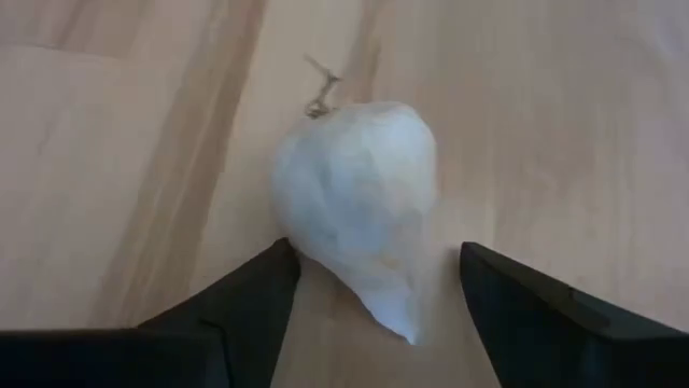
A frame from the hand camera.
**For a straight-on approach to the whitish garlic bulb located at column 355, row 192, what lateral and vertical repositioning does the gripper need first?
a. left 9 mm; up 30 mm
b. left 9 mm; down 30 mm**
a

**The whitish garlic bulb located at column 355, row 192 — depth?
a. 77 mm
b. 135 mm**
a

